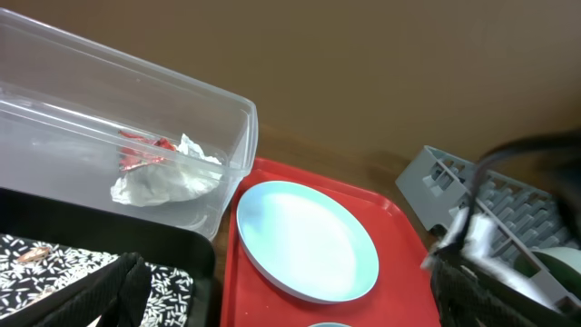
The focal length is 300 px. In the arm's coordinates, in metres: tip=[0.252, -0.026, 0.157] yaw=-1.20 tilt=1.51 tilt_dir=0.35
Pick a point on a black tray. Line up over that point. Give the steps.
Black tray: pixel (39, 218)
Where the gripper would land: below the picture
Offset right in the picture: about -0.154 m
Offset up in the picture: about 0.115 m
Picture right, in the arm's axes = (cos(yaw), sin(yaw)) = (cos(-1.20), sin(-1.20)) = (0.362, -0.932)
Picture up, in the arm's axes = (-sin(yaw), cos(yaw)) = (0.932, 0.362)
Move = offset right * picture right + offset up * picture up = -0.154 * (0.362, -0.932) + 0.115 * (0.932, 0.362) = (0.051, 0.185) m
Target = tip + move = (0.252, -0.026) + (0.051, 0.185) = (0.303, 0.159) m
Distance to move = sqrt(0.051^2 + 0.185^2) = 0.192 m
Lined up before the move (within 0.02 m)? 0.192 >= 0.02, so no
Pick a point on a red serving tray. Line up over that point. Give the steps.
Red serving tray: pixel (398, 304)
Where the gripper would land: below the picture
Offset right in the picture: about 0.209 m
Offset up in the picture: about 0.151 m
Picture right, in the arm's axes = (cos(yaw), sin(yaw)) = (cos(-1.20), sin(-1.20)) = (0.362, -0.932)
Picture up, in the arm's axes = (-sin(yaw), cos(yaw)) = (0.932, 0.362)
Move = offset right * picture right + offset up * picture up = 0.209 * (0.362, -0.932) + 0.151 * (0.932, 0.362) = (0.216, -0.140) m
Target = tip + move = (0.252, -0.026) + (0.216, -0.140) = (0.468, -0.166) m
Distance to move = sqrt(0.216^2 + (-0.140)^2) = 0.257 m
Lined up before the move (within 0.02 m)? 0.257 >= 0.02, so no
